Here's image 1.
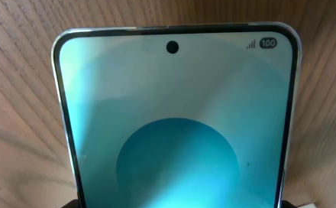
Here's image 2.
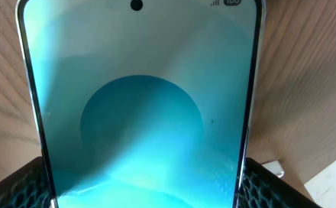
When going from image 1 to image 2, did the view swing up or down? Down.
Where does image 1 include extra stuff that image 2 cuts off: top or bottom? Top.
